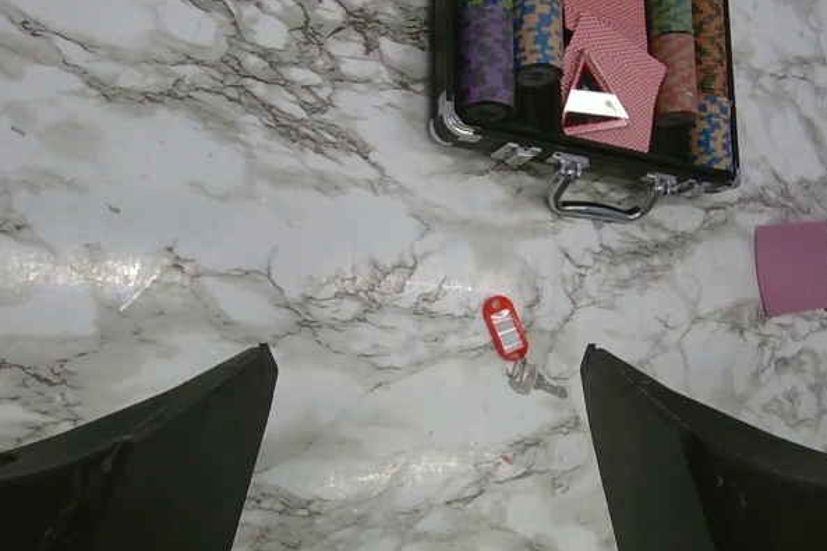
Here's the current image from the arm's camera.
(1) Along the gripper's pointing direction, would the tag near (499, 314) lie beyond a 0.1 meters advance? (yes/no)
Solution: yes
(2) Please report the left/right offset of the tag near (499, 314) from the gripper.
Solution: right by 0.042 meters
